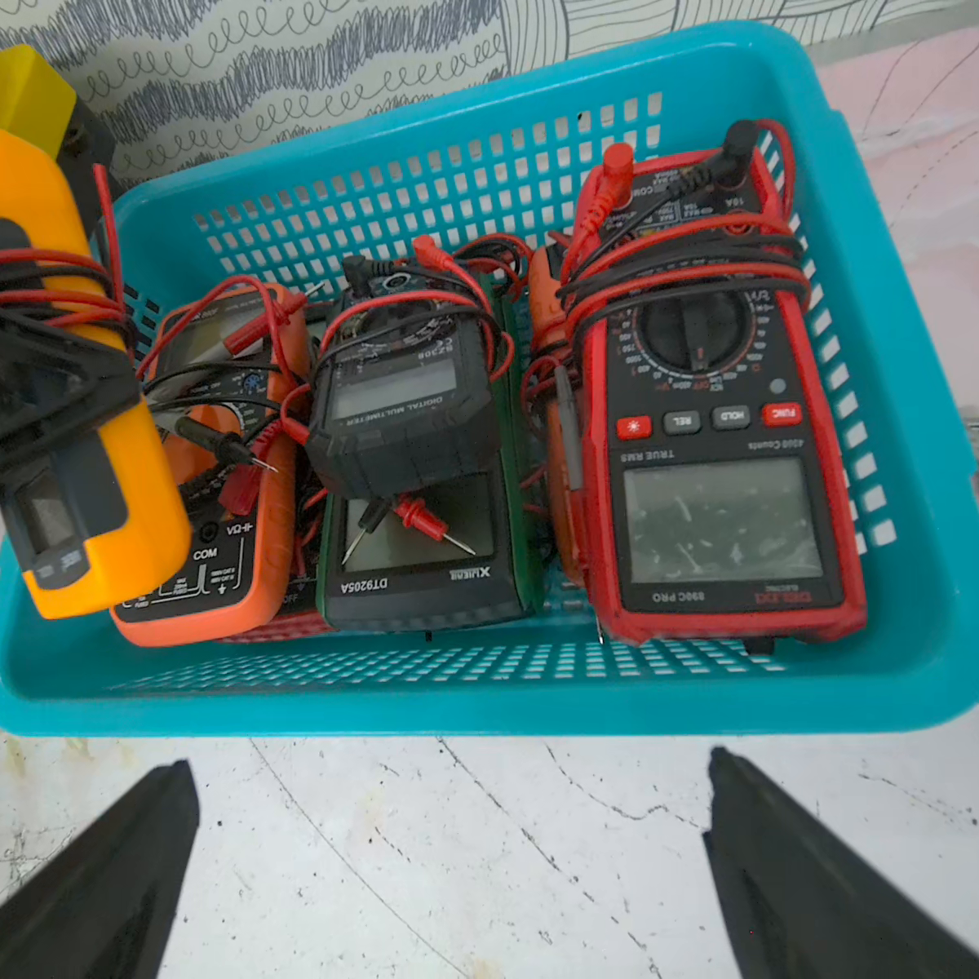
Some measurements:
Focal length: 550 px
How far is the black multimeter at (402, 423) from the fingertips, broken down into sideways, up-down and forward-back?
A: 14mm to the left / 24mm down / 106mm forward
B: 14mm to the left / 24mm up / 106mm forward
B
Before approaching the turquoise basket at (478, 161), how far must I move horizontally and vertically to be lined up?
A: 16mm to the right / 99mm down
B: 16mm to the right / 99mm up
B
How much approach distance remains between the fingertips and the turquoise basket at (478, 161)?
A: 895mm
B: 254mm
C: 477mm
B
